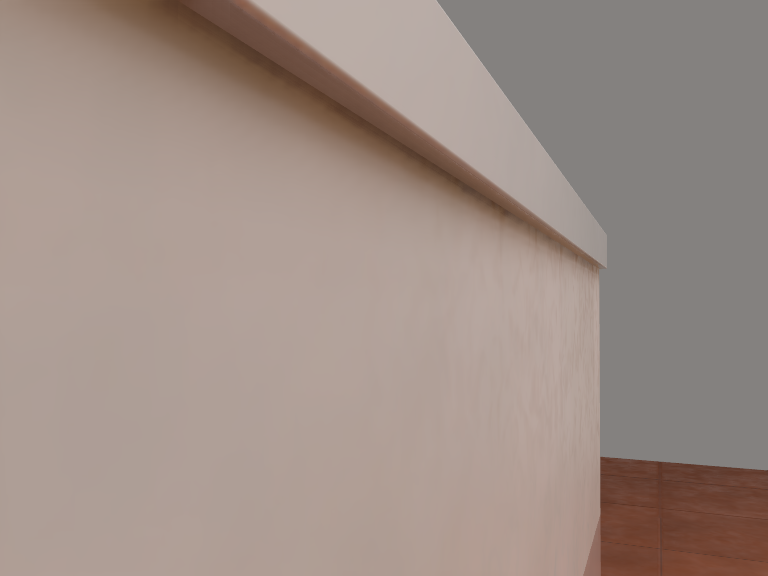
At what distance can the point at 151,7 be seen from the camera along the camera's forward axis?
0.374 ft

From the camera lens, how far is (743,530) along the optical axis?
1515 millimetres

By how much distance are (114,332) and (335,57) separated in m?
0.084

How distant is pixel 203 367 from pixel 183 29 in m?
0.061

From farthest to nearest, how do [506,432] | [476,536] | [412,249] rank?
[506,432] > [476,536] > [412,249]

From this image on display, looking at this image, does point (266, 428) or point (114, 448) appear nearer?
point (114, 448)

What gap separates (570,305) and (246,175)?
556 mm

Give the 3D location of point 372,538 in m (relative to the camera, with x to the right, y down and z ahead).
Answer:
(-0.003, 0.074, 0.200)

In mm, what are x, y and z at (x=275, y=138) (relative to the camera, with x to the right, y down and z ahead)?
(-24, -33, 151)

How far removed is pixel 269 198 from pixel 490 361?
0.216 metres

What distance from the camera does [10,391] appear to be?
0.089 m

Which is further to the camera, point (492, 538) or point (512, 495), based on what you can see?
point (512, 495)

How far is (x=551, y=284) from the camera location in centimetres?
53.9

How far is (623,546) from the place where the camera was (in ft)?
4.630

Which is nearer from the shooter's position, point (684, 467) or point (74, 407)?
point (74, 407)

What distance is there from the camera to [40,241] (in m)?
0.093

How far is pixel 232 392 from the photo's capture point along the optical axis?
0.443 ft

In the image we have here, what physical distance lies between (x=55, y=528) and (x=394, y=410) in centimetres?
13.2

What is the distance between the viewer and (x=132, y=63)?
110mm

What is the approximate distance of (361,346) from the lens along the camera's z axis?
194 millimetres

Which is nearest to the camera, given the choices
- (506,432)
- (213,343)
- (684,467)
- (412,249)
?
(213,343)

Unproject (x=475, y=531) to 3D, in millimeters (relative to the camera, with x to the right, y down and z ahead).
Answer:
(42, 111, 312)

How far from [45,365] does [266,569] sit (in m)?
0.075
